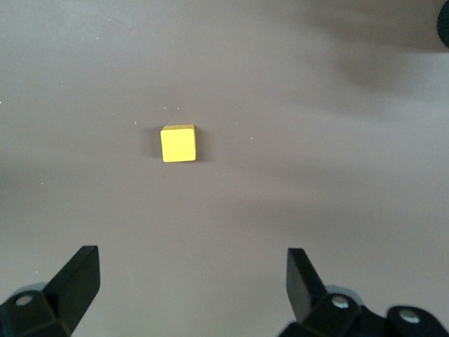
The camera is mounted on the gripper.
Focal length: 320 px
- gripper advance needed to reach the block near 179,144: 32.3 cm
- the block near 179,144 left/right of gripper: Left
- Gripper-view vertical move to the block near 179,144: Up
